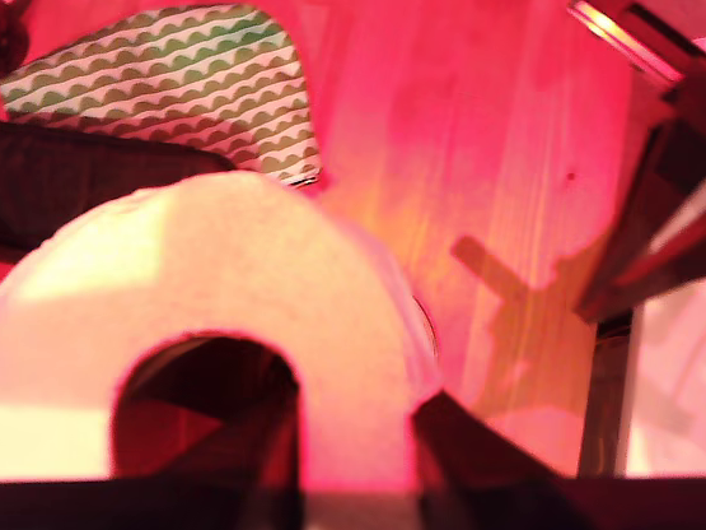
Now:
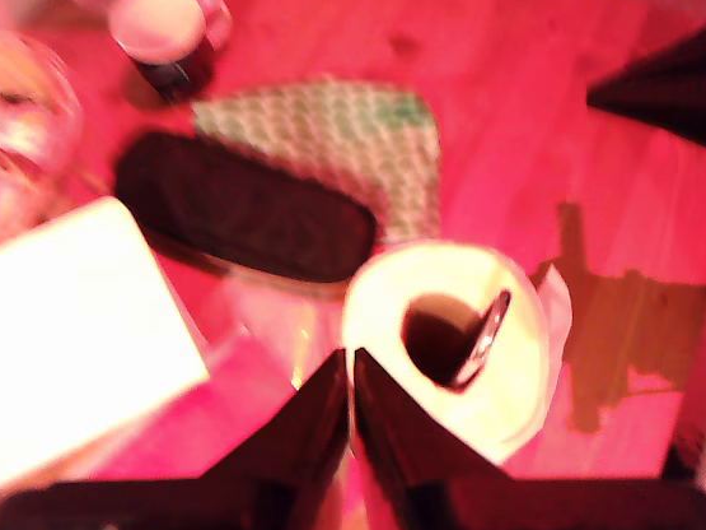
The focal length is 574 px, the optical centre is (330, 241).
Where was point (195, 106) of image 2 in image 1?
[0, 85]
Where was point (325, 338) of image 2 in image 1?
hidden
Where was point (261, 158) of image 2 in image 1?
[96, 128]
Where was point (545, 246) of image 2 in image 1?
[438, 153]
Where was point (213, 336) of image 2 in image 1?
hidden
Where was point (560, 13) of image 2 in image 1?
out of view
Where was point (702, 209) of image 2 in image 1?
[601, 69]
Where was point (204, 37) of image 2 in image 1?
out of view
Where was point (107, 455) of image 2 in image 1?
hidden
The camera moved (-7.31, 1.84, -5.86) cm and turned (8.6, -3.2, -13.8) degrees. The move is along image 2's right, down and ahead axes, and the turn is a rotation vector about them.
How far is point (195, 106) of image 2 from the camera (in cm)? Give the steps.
Same point in image 1: (0, 85)
Lens distortion: small
Corrected for the turn = (0, 85) rotated by (-8.6, 3.2, 13.8) degrees = (86, 112)
Disparity in x = 86 - 195 = -109 px
Pixels from centre = 86 - 330 = -244 px
Depth = (focal length × move right - pixels from centre × move ahead) / disparity = (574 × (-7.31) - (-244) × (-5.86)) / (-109) = (-4195.94 - 1429.84) / (-109) = -5625.78 / (-109) = 51.6 cm
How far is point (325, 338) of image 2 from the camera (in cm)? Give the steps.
Same point in image 1: hidden, so can't triangulate
Depth by eye ≈ 48.6 cm
